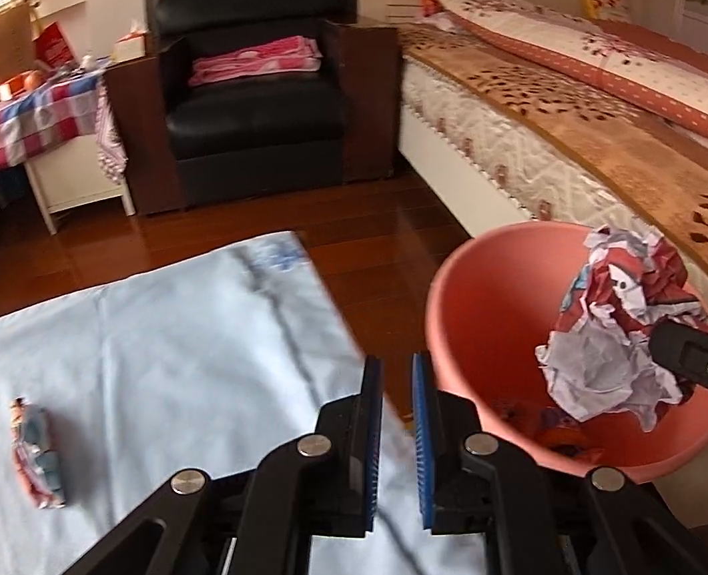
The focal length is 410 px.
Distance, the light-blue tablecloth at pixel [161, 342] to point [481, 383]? 30 cm.
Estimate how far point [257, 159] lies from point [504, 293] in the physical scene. 107 cm.
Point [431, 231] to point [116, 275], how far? 97 cm.
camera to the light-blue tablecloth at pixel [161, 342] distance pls 27 cm.
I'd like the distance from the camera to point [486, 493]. 7 cm.
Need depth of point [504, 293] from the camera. 34 cm.
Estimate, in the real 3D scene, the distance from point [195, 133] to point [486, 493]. 126 cm.
